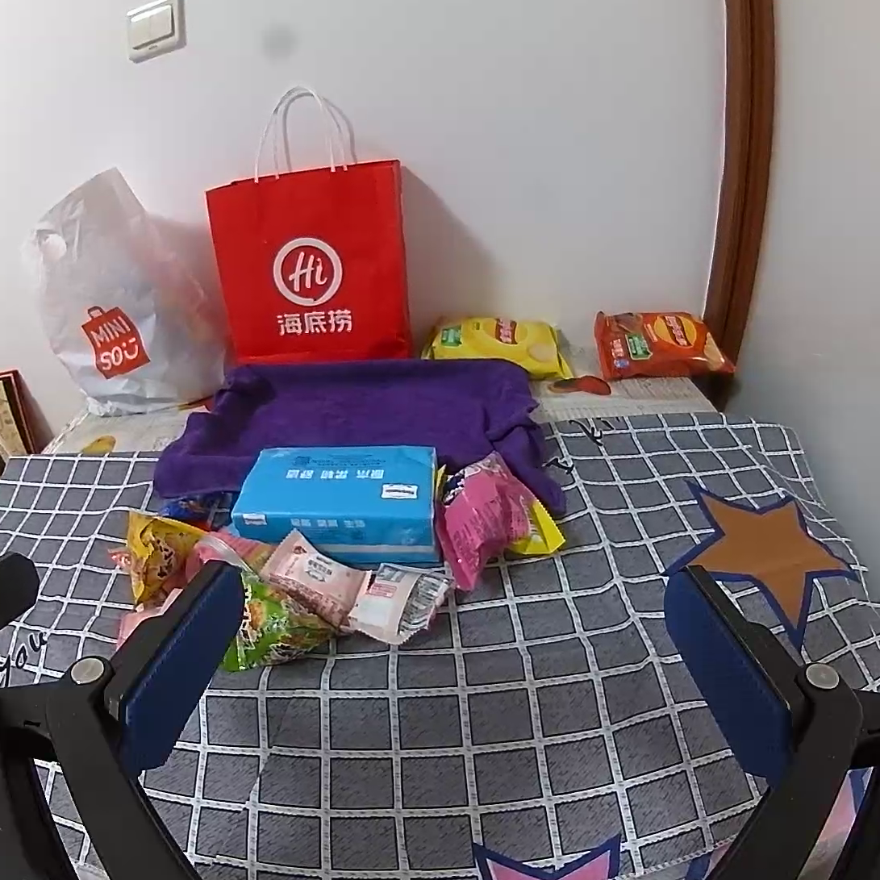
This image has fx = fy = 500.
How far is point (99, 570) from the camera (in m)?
0.349
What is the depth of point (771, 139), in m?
0.485
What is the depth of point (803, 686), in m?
0.058
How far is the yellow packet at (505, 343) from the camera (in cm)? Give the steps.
Physical size ≈ 16.5 cm
Edge pixels: (434, 331), (561, 354)
Size in the image = √((561 − 434)² + (354 − 331)²) = 129 px
Depth = focal length × physical size / size in the image = 500 × 16.5 / 129 = 64.0 cm
